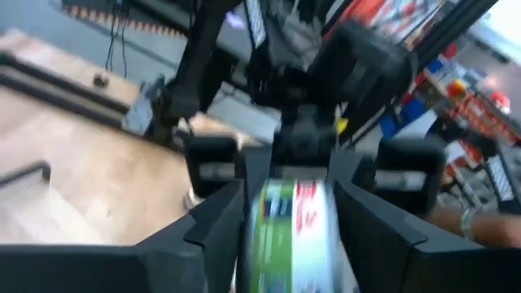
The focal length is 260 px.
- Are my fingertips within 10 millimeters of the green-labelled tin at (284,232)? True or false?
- false
